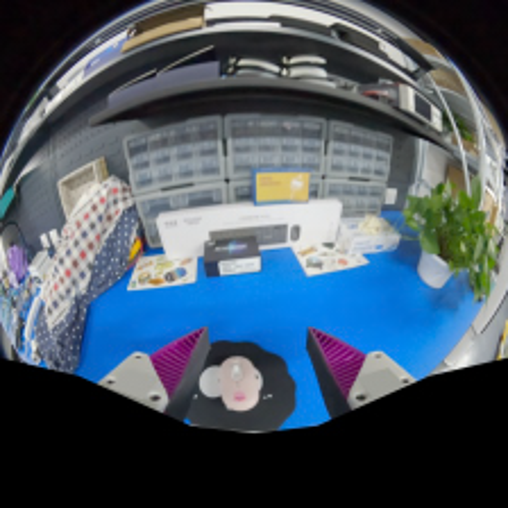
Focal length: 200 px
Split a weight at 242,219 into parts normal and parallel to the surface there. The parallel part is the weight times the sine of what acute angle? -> approx. 86 deg
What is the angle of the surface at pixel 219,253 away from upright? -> approx. 86 deg
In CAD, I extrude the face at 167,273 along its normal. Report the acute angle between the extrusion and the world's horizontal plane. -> approx. 88 deg
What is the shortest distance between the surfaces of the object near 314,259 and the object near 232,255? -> approx. 11 cm
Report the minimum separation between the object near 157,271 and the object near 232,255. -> approx. 4 cm
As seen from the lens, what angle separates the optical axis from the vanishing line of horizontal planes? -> approx. 37 deg
